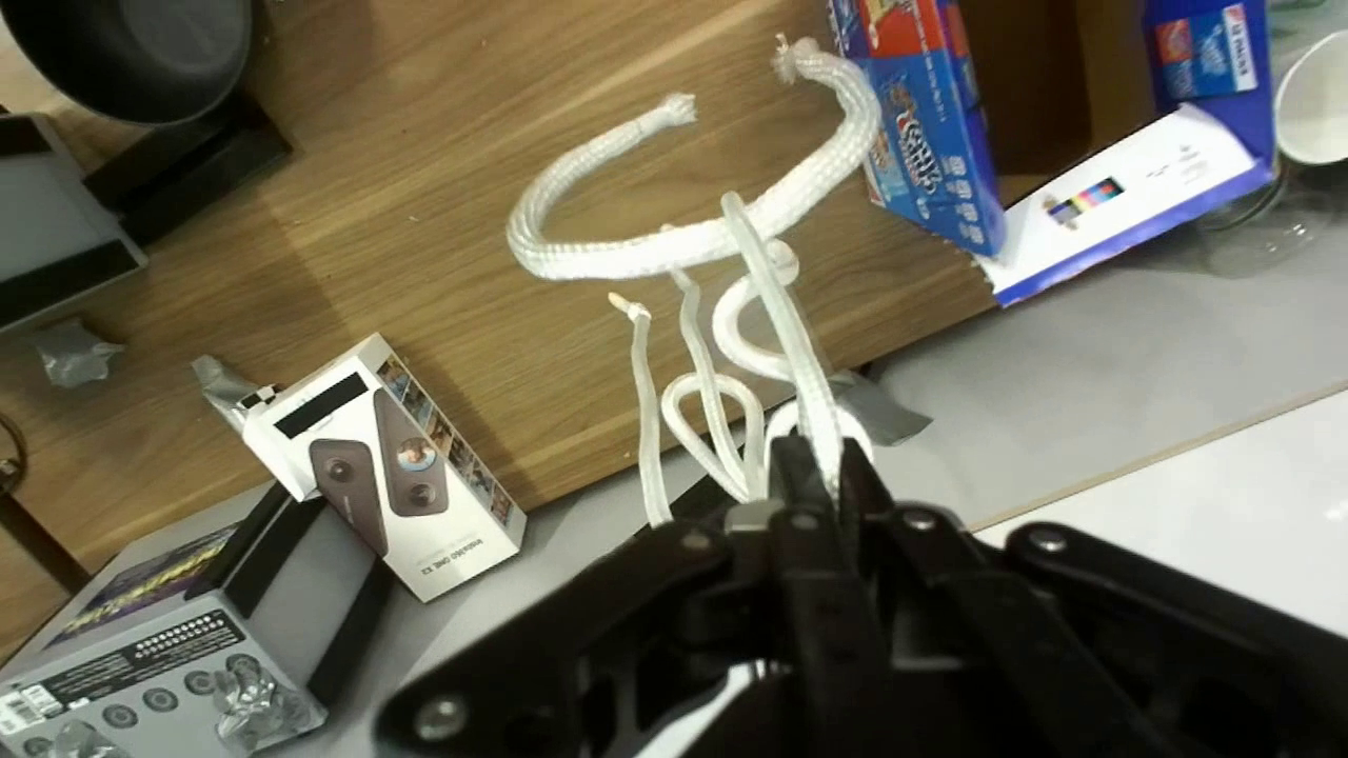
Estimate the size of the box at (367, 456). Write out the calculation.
Physical size: about 23.5 cm
Endpoints: (305, 379), (466, 579)
Size in pixels = sqrt((466 - 305)^2 + (579 - 379)^2) = 257 px
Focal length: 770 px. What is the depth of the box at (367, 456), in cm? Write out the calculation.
Distance from the camera = focal length * physical size / size in pixels = 770 * 23.5 / 257 = 70.4 cm
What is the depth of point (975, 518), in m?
0.536
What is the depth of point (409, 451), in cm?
67.7
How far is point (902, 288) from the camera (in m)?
0.696
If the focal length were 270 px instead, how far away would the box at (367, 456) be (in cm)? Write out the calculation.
Distance from the camera = focal length * physical size / size in pixels = 270 * 23.5 / 257 = 24.7 cm
